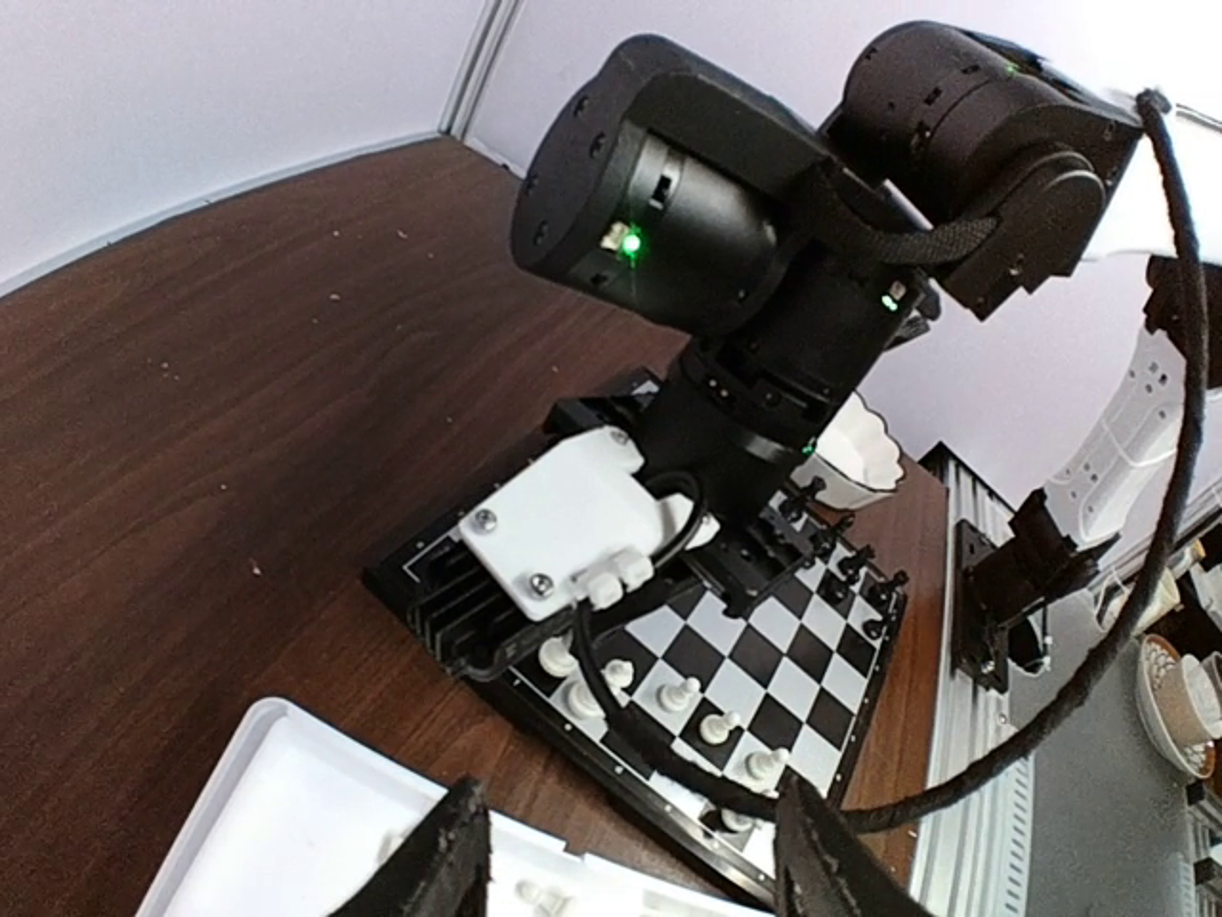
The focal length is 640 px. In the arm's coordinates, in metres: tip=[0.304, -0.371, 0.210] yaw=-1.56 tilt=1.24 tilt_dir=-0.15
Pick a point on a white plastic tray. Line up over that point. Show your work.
White plastic tray: pixel (298, 807)
Spot straight below the gripper: (439, 903)
Gap right in the picture ≈ -0.066 m
Gap up in the picture ≈ 0.028 m
Picture right, in the arm's axes = (cos(yaw), sin(yaw)) = (cos(-1.56), sin(-1.56)) = (0.011, -1.000)
Picture up, in the arm's axes = (-sin(yaw), cos(yaw)) = (1.000, 0.011)
Move = gap right · picture right + gap up · picture up = -0.066 · (0.011, -1.000) + 0.028 · (1.000, 0.011) = (0.027, 0.066) m
Target = tip + move = (0.304, -0.371) + (0.027, 0.066) = (0.331, -0.305) m
Distance to move = √(0.027² + 0.066²) = 0.071 m
Lined up to begin with (within 0.02 m)? 0.071 ≥ 0.02, so no
